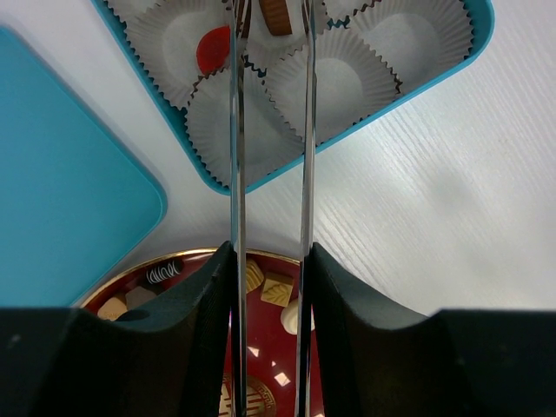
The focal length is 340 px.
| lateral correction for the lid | Left by 14.8 cm |
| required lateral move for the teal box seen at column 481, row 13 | Right |
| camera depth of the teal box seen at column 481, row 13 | 18.4 cm |
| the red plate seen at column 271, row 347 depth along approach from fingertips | 1.0 cm |
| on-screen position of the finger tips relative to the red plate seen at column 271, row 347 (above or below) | Above |
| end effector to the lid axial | 9.2 cm |
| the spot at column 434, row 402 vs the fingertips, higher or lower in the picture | Lower |
